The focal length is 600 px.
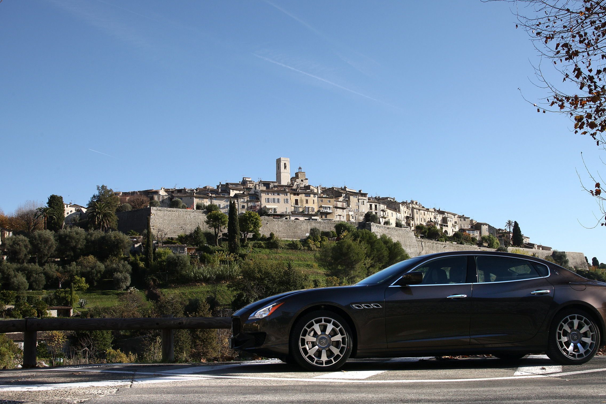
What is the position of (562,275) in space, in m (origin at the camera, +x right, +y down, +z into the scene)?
(3.07, 0.87, 7.12)

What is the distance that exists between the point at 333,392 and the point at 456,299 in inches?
87.6

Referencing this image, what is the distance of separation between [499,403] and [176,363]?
441cm

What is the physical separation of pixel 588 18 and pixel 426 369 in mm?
7222

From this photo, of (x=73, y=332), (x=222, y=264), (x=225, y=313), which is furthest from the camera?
(x=222, y=264)

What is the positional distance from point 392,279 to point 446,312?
0.68m

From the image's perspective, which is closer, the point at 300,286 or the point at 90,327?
the point at 90,327

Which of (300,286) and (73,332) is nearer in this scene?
(73,332)

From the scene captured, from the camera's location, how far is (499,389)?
5242 millimetres

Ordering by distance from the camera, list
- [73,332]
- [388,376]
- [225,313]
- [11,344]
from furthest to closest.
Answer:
1. [225,313]
2. [73,332]
3. [11,344]
4. [388,376]

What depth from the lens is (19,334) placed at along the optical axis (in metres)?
28.7

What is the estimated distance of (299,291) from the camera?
6.76m

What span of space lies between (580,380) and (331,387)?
2471mm

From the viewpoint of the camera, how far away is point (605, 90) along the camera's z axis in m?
10.6

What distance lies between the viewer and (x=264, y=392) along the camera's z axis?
503cm

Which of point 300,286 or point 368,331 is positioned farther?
point 300,286

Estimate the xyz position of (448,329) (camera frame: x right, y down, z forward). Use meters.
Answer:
(1.58, 1.39, 6.54)

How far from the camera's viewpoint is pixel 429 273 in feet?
22.2

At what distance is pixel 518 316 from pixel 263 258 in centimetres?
7359

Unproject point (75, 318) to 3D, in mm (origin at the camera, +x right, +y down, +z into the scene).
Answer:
(-3237, 1648, 8422)

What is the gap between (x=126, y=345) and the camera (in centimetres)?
3948

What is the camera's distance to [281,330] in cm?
628

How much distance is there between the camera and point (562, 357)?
686cm
